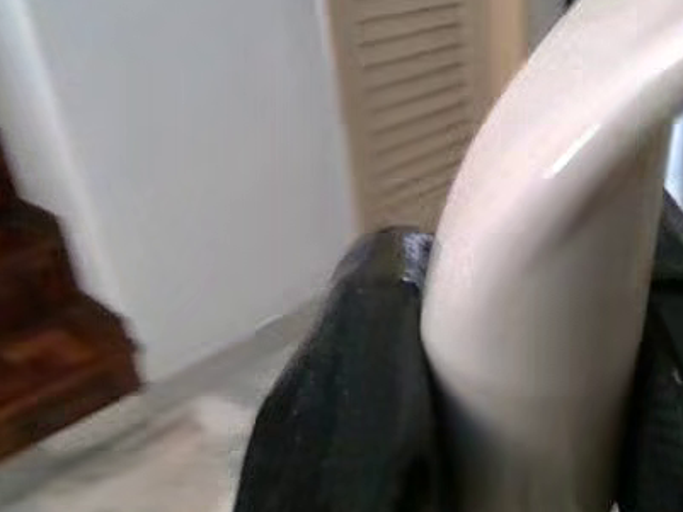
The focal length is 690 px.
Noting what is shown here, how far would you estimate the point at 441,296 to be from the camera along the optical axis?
6.2 centimetres

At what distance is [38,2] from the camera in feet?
3.256

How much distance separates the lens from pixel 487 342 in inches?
2.34

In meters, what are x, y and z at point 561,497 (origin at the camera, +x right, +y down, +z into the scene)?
(0.023, 0.025, 0.069)

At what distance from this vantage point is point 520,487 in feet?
0.223

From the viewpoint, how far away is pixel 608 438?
66 millimetres

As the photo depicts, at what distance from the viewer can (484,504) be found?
0.230 feet

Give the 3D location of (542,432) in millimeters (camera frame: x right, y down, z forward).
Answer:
(19, 17, 63)

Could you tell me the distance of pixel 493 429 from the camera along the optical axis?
6.4 centimetres

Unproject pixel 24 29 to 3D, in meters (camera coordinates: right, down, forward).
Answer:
(-0.431, -0.311, 0.999)

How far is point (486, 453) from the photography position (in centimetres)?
6.6

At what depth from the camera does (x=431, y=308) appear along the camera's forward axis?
0.064m
